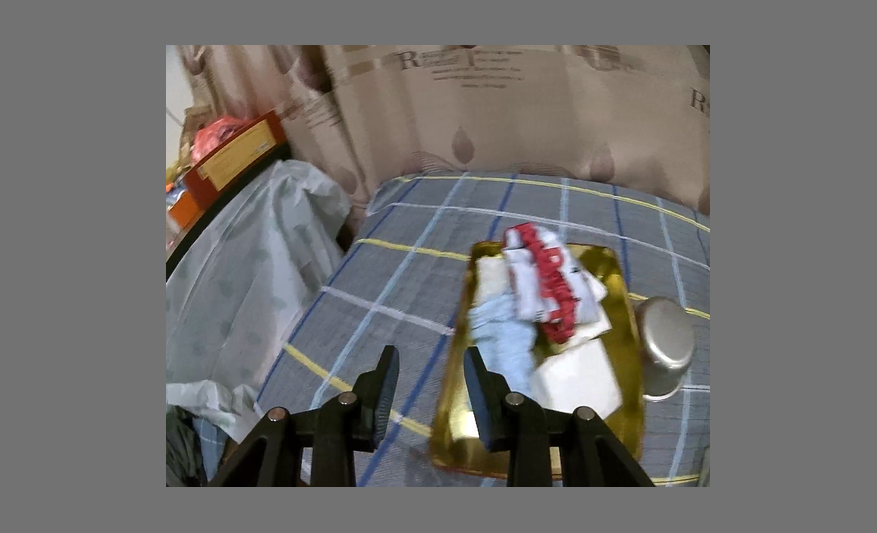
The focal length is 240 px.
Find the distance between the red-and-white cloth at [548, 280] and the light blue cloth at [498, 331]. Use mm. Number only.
66
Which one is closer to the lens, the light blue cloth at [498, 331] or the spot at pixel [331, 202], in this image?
light blue cloth at [498, 331]
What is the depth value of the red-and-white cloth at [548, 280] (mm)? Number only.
202
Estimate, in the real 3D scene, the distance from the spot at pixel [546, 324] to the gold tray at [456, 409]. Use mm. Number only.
113
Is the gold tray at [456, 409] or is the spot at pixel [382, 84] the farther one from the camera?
spot at pixel [382, 84]
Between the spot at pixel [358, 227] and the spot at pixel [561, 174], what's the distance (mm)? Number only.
676
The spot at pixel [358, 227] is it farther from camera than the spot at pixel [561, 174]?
yes
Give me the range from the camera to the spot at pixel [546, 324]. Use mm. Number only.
194
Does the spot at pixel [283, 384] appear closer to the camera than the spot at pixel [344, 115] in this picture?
yes
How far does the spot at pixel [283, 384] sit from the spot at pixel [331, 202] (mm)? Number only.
634
